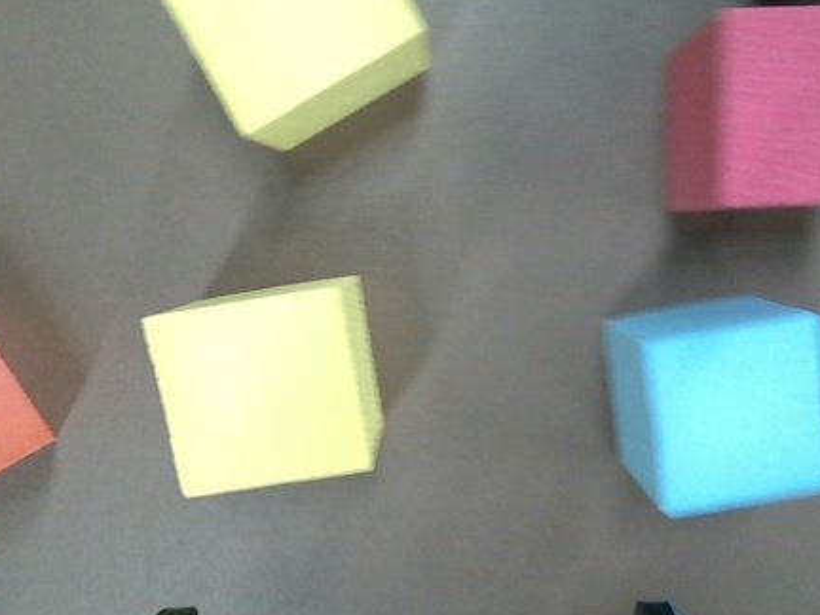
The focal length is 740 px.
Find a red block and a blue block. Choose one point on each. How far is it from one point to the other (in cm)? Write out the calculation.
Red block: at (798, 105), depth ≈ 22.6 cm
Blue block: at (726, 403), depth ≈ 24.2 cm
Difference in the image plane ≈ 9.5 cm
Depth difference = 24.2 − 22.6 = 1.6 cm
Total distance = √(difference in the image plane² + depth difference²) = √(9.5² + 1.6²) = 9.6 cm
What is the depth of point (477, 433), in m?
0.30
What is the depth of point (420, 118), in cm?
27.7
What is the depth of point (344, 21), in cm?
21.6
